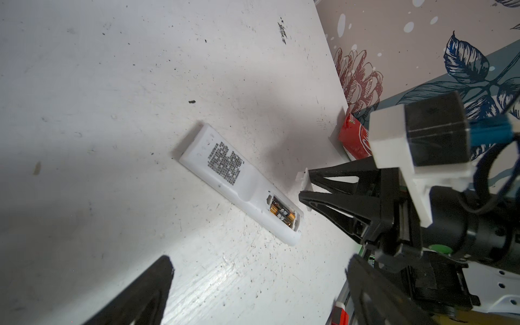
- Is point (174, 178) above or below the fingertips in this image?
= above
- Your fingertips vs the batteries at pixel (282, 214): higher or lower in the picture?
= lower
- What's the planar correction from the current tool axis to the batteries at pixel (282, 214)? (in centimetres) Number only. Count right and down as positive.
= (3.3, 7.6)
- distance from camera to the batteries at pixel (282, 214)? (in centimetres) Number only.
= 23.4
